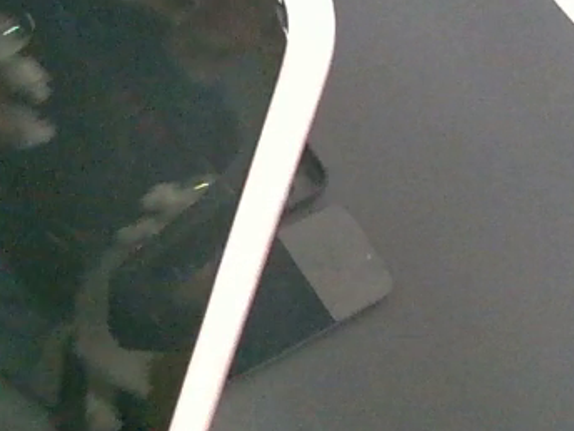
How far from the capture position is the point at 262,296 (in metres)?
0.402

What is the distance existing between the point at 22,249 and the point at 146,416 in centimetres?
3.4

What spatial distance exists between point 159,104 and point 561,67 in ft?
1.796

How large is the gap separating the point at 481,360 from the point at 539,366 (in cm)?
4.3

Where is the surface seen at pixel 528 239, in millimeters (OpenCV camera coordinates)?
(175, 17, 476)

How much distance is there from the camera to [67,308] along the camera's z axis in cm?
10.9

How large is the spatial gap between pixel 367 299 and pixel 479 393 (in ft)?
0.301

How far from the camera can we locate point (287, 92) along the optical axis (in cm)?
8.2

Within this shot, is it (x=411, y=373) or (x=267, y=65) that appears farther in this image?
(x=411, y=373)

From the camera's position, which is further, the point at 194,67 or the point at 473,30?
the point at 473,30

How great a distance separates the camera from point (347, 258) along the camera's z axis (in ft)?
1.401

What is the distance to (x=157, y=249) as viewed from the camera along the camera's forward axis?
98 millimetres

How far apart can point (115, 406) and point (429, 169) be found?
397 mm

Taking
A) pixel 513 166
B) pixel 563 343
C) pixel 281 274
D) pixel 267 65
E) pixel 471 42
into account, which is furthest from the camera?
pixel 471 42

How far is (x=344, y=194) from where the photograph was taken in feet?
1.482

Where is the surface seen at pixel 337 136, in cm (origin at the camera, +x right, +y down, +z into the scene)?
(3.7, -5.7, 47.1)

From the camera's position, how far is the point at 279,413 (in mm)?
381

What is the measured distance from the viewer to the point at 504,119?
51.8 cm

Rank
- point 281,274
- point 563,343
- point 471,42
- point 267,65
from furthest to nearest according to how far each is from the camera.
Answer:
point 471,42, point 563,343, point 281,274, point 267,65

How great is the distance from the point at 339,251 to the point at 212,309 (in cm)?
33.5

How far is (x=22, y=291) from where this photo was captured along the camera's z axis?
11.1cm

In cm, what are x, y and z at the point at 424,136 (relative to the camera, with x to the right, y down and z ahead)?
(10.4, -6.0, 49.1)

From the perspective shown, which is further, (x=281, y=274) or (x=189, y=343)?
(x=281, y=274)
